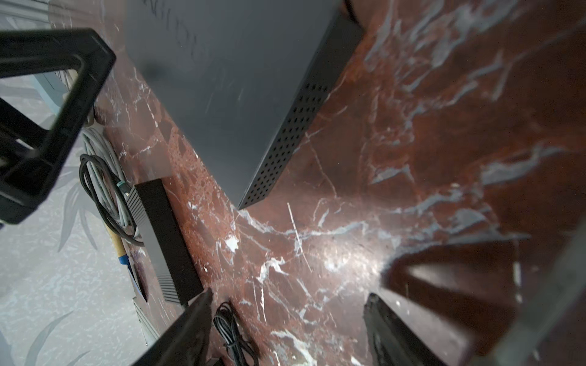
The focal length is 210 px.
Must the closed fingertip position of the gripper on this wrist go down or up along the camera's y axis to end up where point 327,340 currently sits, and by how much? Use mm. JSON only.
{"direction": "down", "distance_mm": 46}

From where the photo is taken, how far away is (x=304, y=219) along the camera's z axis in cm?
12.4

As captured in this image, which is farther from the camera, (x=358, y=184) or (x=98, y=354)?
(x=98, y=354)

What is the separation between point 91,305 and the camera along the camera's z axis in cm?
57.5

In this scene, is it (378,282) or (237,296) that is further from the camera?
(237,296)

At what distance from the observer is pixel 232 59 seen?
0.309 feet

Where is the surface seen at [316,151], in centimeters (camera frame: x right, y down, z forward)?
(1.6, -1.6, 10.7)

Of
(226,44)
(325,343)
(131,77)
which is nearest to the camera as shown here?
(226,44)

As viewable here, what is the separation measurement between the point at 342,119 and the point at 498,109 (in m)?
0.051

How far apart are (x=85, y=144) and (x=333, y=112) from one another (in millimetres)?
473

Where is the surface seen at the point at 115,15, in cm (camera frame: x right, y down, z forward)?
(-18.4, -17.1, 22.2)

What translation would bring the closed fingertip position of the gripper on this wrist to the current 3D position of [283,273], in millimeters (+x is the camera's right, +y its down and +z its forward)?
(-1, 10, 54)

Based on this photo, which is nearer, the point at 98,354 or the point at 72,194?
the point at 72,194

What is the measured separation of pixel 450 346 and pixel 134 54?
0.252 m

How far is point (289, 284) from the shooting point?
147mm

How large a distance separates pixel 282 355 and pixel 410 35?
21.6 centimetres

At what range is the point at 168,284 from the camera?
0.810 feet

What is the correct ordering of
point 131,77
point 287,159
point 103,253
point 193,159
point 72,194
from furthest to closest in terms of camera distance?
point 103,253 → point 72,194 → point 131,77 → point 193,159 → point 287,159

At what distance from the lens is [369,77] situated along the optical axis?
8.3 cm

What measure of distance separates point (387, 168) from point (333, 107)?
1.39 inches

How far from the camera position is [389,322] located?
0.073 m

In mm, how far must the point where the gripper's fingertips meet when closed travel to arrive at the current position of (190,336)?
39

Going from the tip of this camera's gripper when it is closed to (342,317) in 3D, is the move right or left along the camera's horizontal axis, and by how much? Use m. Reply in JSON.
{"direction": "right", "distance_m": 0.035}

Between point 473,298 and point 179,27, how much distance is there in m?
0.182

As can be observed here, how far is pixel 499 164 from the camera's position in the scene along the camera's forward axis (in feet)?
0.217

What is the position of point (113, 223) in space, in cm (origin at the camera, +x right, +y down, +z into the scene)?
(-34.7, 7.4, 41.7)

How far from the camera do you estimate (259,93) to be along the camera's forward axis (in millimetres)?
89
